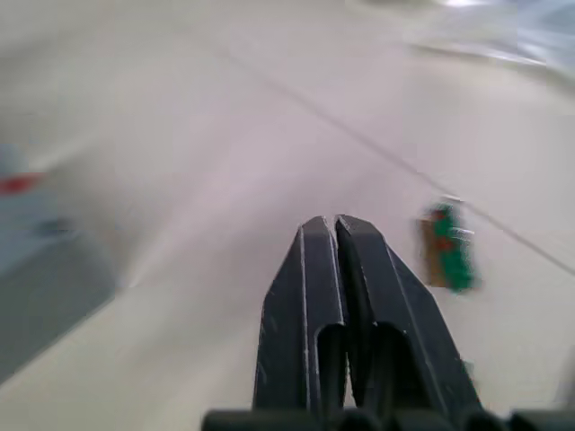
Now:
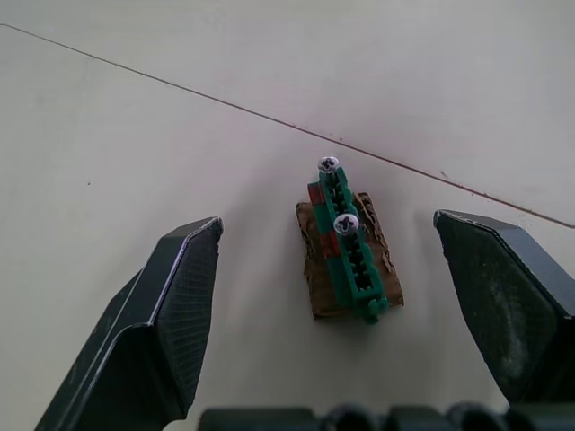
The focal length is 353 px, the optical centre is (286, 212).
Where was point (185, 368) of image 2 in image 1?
on the gripper
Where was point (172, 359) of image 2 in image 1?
on the gripper
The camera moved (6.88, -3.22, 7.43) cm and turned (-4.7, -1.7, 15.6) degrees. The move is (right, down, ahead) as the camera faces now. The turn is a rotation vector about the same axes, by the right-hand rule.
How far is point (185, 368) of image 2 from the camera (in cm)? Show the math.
Same point in image 1: it moves with the camera, so can't triangulate
Depth ≈ 6.8 cm
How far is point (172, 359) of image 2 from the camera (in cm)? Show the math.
Same point in image 1: it moves with the camera, so can't triangulate
Depth ≈ 6.3 cm
